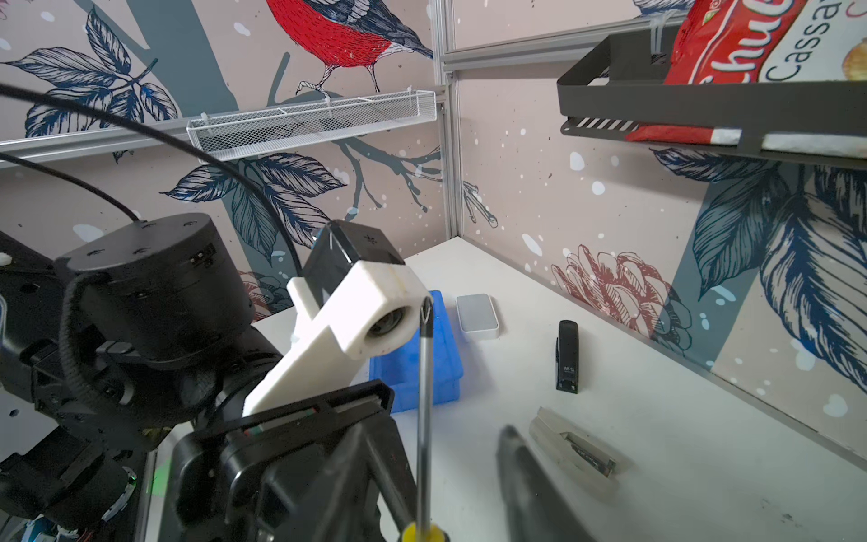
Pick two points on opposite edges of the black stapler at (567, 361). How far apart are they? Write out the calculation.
Actual size ≈ 10.4 cm
Opposite edges: (567, 320), (567, 391)
Apparent size = 391 - 320 = 71 px
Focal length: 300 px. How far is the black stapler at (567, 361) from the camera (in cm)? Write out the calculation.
Depth = focal length · actual size / apparent size = 300 · 10.4 / 71 = 43.9 cm
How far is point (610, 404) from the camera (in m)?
0.43
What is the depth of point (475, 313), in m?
0.58
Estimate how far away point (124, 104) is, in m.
0.48
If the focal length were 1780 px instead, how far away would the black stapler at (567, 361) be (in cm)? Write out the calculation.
Depth = focal length · actual size / apparent size = 1780 · 10.4 / 71 = 260.7 cm
